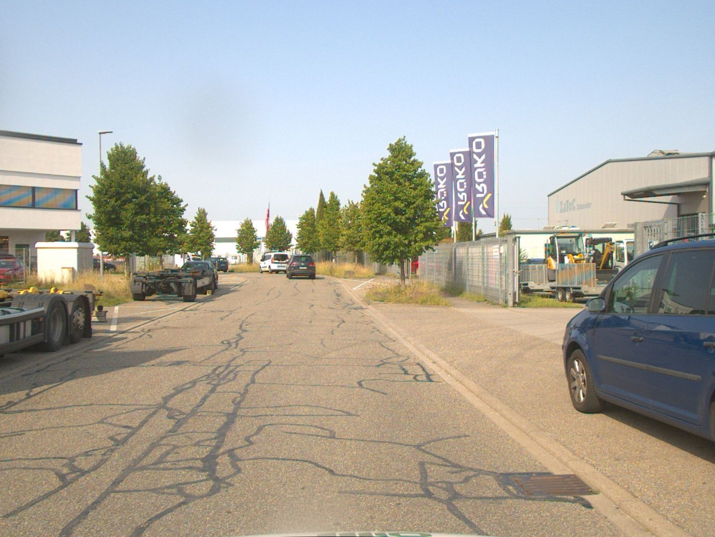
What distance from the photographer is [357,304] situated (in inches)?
1050

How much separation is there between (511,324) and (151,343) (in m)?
8.21

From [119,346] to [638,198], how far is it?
47559mm

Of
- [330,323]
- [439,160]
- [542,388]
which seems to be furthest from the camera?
[439,160]

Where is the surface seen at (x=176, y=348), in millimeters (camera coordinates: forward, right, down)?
(13451, -3397, 1430)

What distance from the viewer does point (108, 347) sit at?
14.1 meters

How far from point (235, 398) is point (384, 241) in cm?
1839

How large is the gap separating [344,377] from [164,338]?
6.65 metres

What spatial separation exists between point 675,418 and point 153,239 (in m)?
34.3

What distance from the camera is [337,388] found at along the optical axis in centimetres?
912

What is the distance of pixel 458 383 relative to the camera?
31.5 feet

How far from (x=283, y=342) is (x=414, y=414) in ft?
22.4

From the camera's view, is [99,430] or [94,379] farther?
[94,379]

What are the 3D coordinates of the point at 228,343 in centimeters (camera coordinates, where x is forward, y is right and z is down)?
(1395, -251, 139)

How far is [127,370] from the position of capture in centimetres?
1077

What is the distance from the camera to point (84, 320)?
14831 millimetres

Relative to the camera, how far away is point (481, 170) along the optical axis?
27703 millimetres

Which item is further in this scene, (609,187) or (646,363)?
(609,187)

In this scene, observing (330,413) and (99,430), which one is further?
(330,413)

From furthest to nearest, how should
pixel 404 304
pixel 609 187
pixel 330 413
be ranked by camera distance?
1. pixel 609 187
2. pixel 404 304
3. pixel 330 413

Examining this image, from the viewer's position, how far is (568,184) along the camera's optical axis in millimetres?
76202

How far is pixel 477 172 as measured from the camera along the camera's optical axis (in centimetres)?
2779

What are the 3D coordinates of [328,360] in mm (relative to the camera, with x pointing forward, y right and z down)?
(11714, -477, 1411)
